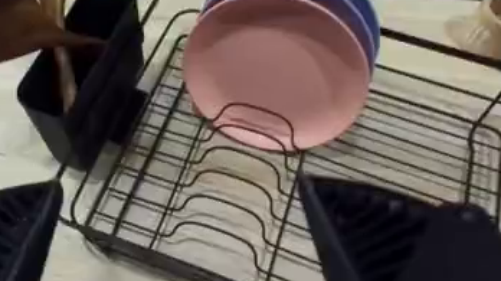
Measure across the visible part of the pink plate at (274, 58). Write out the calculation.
Physical size ≈ 17.2 cm
Opposite edges: (186, 46), (364, 97)
Size in the image = √((364 − 186)² + (97 − 46)²) = 185 px
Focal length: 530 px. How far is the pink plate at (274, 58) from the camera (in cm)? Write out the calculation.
Distance from the camera = focal length × physical size / size in the image = 530 × 17.2 / 185 = 49.3 cm
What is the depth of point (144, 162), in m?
0.542
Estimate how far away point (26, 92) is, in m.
0.445
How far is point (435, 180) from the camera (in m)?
0.541
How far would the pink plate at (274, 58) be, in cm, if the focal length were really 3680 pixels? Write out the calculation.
Distance from the camera = focal length × physical size / size in the image = 3680 × 17.2 / 185 = 342.1 cm
